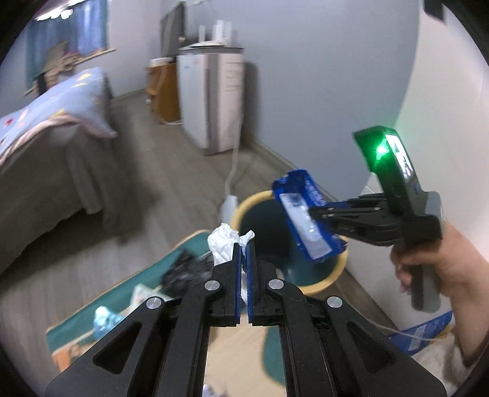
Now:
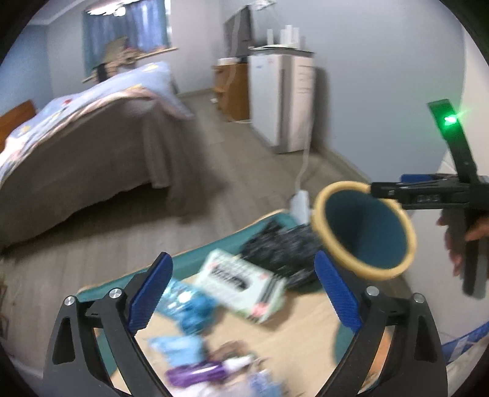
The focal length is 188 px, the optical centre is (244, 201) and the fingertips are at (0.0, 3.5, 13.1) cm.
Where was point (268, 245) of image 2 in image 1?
[183, 275]
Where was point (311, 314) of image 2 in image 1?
[237, 334]
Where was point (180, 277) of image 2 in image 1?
[118, 310]
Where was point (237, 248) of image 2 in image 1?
[155, 281]
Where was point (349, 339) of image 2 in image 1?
[279, 353]
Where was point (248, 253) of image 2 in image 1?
[166, 284]
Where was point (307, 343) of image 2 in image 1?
[238, 359]
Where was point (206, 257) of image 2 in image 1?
[132, 292]
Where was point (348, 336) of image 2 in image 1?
[277, 350]
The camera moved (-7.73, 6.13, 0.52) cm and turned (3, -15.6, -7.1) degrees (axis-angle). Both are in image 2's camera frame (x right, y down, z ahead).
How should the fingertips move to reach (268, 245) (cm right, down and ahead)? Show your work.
Same point in image 1: (183, 275)
Lens distortion: too large to triangulate
Depth ≈ 29.8 cm
Right of the camera = (x − centre x) × depth / focal length = (268 − 244) × 29.8 / 188 = 3.8 cm
Down from the camera = (y − centre y) × depth / focal length = (245 − 201) × 29.8 / 188 = 7.0 cm
Offset = (right, down, depth) − fingertips = (3.8, 7.0, 29.8) − (0.0, 3.5, 13.1) = (3.8, 3.5, 16.7) cm
Between the fingers? no
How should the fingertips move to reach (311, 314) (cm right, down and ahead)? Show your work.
Same point in image 1: (237, 334)
Lens distortion: too large to triangulate
Depth ≈ 24.0 cm
Right of the camera ≈ 10.4 cm
Down from the camera ≈ 17.5 cm
Offset = (right, down, depth) − fingertips = (10.4, 17.5, 24.0) − (0.0, 3.5, 13.1) = (10.4, 14.0, 10.9) cm
Between the fingers? no
